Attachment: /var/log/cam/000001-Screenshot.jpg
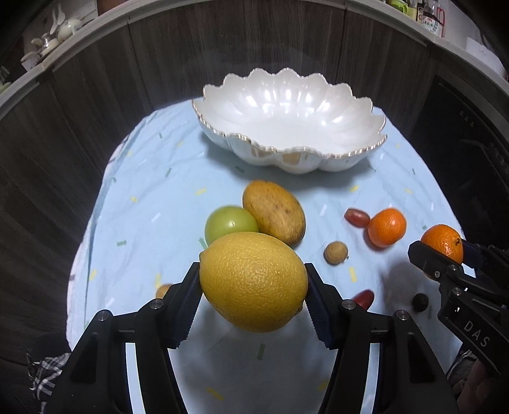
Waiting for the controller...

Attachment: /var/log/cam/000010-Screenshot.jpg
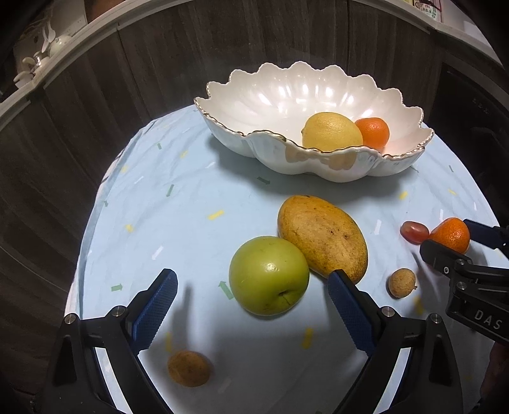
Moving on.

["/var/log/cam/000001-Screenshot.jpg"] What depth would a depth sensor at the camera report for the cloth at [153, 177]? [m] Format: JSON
{"estimate_m": 0.239}
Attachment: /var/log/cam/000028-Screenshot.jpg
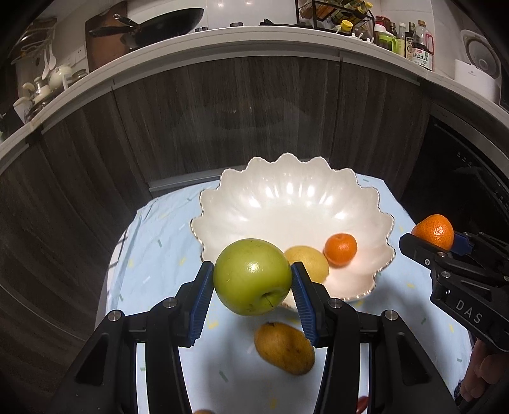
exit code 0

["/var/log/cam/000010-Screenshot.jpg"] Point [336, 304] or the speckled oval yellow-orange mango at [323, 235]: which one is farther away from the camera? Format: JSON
{"estimate": "speckled oval yellow-orange mango at [323, 235]"}
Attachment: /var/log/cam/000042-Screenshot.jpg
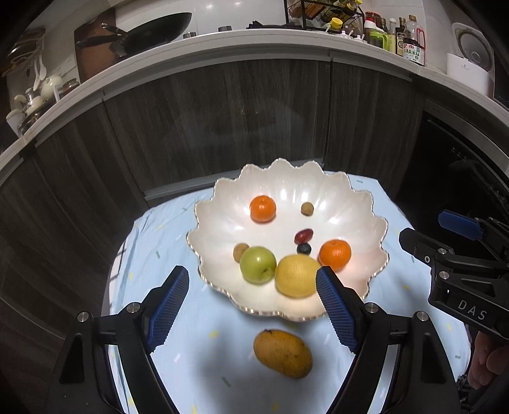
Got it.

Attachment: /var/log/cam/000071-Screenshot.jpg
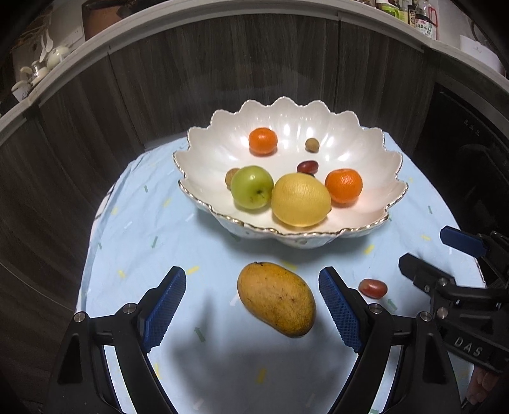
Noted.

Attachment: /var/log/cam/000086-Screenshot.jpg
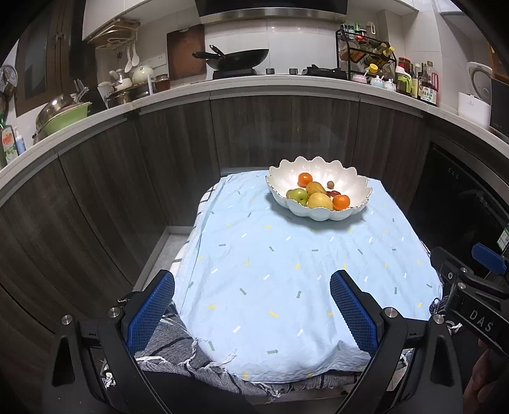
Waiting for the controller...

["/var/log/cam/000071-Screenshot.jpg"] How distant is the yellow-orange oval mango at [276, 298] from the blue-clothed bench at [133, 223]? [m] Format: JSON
{"estimate_m": 0.209}
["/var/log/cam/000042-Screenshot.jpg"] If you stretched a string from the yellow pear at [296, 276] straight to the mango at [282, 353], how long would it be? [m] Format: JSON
{"estimate_m": 0.090}
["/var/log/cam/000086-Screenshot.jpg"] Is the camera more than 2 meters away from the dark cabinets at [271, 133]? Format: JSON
{"estimate": false}
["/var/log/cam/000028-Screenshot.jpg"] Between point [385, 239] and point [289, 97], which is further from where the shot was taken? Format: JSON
{"estimate": "point [289, 97]"}
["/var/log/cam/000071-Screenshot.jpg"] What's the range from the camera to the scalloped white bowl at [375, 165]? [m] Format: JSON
{"estimate_m": 0.220}
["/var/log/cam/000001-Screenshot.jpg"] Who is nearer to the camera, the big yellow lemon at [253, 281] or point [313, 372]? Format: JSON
{"estimate": "big yellow lemon at [253, 281]"}
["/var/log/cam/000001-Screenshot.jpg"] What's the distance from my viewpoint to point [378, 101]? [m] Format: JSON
{"estimate_m": 0.500}
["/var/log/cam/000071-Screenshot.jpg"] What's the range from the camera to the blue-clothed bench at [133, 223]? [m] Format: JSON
{"estimate_m": 0.232}
